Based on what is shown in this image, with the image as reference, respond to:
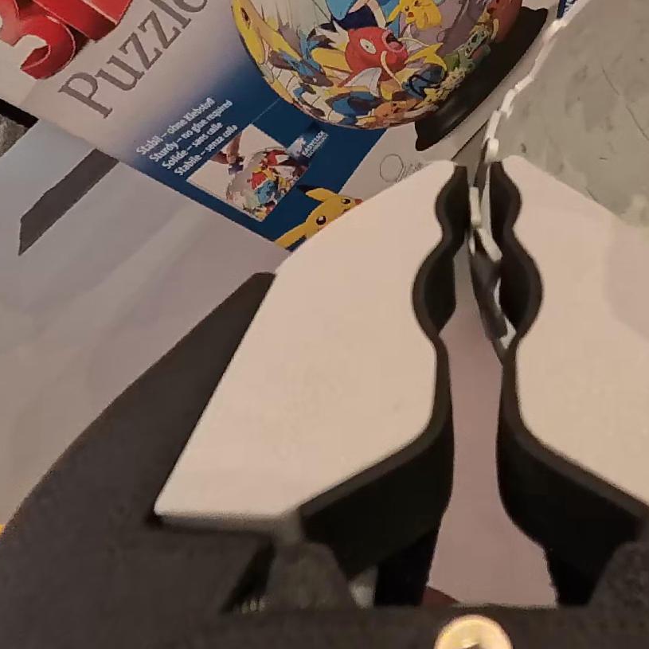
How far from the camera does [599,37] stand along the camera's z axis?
13.5cm

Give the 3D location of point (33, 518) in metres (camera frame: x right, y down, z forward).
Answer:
(-0.027, 0.017, 0.075)

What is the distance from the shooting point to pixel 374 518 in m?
0.07

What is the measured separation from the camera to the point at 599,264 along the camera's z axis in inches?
3.48

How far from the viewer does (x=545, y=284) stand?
8.7 centimetres

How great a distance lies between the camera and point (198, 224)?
41.7 cm

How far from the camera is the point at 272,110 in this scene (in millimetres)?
240

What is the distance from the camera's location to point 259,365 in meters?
0.09

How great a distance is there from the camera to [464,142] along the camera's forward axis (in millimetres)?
282

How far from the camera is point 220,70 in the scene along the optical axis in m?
0.22
